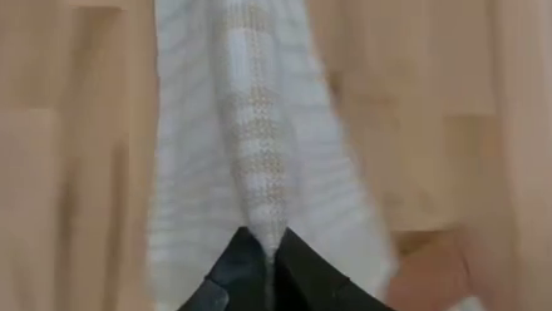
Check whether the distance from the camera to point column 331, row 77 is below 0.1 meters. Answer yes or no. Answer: No.
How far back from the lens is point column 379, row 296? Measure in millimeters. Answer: 270 millimeters.
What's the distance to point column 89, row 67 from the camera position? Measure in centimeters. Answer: 26.1 centimeters.
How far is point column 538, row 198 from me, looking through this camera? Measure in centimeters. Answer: 31.0 centimeters.
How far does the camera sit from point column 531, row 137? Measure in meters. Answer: 0.316 meters.
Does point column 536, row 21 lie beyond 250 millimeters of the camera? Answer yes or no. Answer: Yes.
